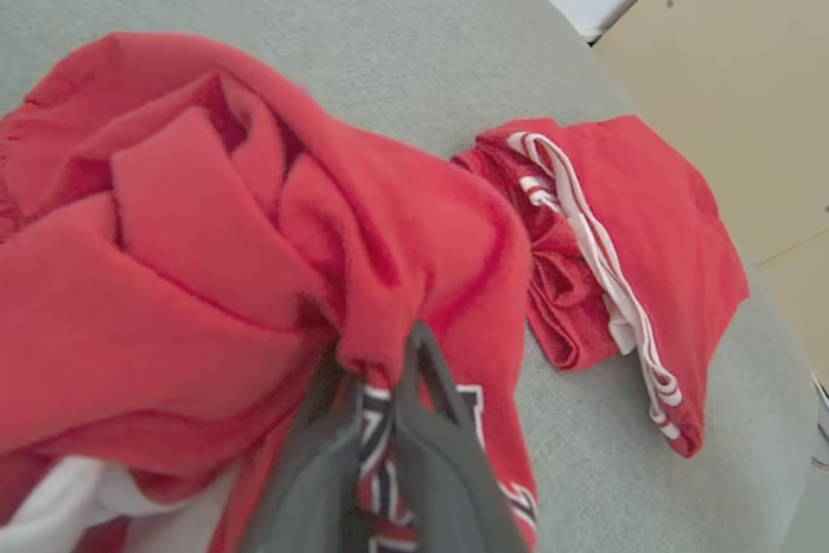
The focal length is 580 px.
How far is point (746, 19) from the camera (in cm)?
107.3
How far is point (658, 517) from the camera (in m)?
0.293
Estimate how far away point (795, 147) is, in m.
1.050
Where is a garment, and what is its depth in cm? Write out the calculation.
Pixel: (639, 280)
Endpoints: (560, 126), (702, 439)
Size in the image = √((702 − 560)² + (439 − 126)²) = 344 px
True size ≈ 18.9 cm
Distance = focal length × true size ÷ size in the image = 580 × 18.9 ÷ 344 = 31.9 cm
